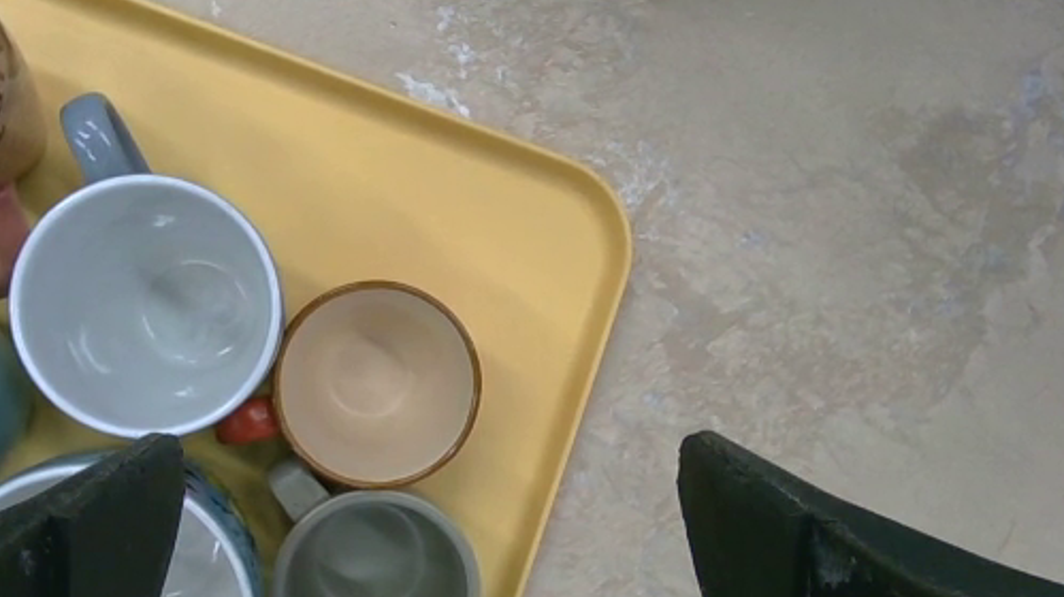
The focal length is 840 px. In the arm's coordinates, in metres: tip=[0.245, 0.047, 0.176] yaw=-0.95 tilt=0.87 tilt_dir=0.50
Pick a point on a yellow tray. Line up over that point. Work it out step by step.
Yellow tray: at (363, 182)
Spot straight below the gripper: (373, 386)
Error right in the image ~ -0.003 m
Error up in the image ~ 0.076 m
Image right, in the arm's axes = (cos(yaw), sin(yaw)) = (cos(-0.95), sin(-0.95)) = (0.582, -0.813)
Image up, in the arm's axes = (-sin(yaw), cos(yaw)) = (0.813, 0.582)
Move = error right * image right + error up * image up = -0.003 * (0.582, -0.813) + 0.076 * (0.813, 0.582) = (0.060, 0.047) m
Target = tip + move = (0.245, 0.047) + (0.060, 0.047) = (0.305, 0.094) m
Distance to move = sqrt(0.060**2 + 0.047**2) = 0.076 m
Lined up before the move (within 0.02 m)? 0.076 >= 0.02, so no
